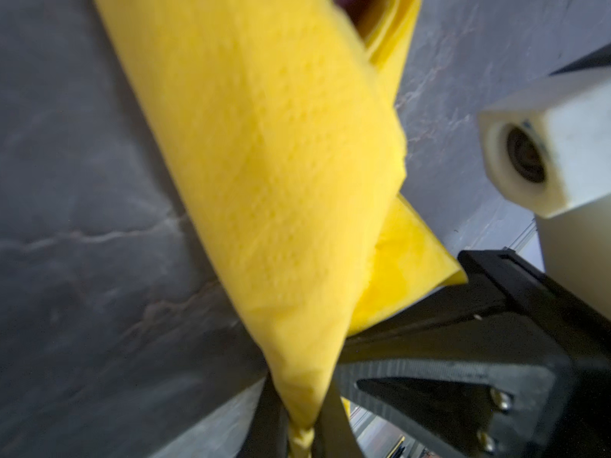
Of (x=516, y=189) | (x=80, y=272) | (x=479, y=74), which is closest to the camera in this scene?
(x=80, y=272)

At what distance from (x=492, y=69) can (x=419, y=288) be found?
0.312 feet

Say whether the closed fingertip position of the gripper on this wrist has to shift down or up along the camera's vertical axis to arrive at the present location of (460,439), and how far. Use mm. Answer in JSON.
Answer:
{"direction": "down", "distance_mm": 31}

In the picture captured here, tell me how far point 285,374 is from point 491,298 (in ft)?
0.294

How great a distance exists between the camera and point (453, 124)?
0.113 meters

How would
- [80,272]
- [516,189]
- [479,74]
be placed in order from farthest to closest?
[479,74]
[516,189]
[80,272]

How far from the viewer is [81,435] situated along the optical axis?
0.057 meters

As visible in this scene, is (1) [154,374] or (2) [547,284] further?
(2) [547,284]

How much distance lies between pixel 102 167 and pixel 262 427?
0.207 feet

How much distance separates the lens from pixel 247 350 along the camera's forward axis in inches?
3.32

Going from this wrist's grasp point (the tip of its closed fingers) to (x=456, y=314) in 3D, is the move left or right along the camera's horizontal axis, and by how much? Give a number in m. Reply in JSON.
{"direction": "right", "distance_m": 0.065}

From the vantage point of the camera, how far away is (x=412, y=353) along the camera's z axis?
3.87 inches

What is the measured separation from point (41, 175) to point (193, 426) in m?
0.081

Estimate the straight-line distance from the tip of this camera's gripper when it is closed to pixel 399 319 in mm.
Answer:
49

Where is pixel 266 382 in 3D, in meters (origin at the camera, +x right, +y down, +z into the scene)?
(-0.012, 0.043, 0.078)

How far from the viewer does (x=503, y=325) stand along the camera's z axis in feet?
0.316

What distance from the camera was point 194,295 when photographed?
0.203 ft

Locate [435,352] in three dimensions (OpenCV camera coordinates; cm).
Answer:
(4.7, 4.2, 9.6)

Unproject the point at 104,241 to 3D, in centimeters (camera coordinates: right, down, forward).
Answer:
(-3.6, 0.2, 4.4)

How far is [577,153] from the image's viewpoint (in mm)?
66

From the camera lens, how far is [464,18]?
0.087m

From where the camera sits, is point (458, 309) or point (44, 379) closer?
point (44, 379)

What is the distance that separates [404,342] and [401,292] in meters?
0.018

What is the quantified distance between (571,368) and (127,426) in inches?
5.03

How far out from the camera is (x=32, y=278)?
40 millimetres

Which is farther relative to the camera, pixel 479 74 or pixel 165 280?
pixel 479 74

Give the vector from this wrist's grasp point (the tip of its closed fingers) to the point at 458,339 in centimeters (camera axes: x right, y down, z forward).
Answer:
(6.1, -1.2, 0.2)
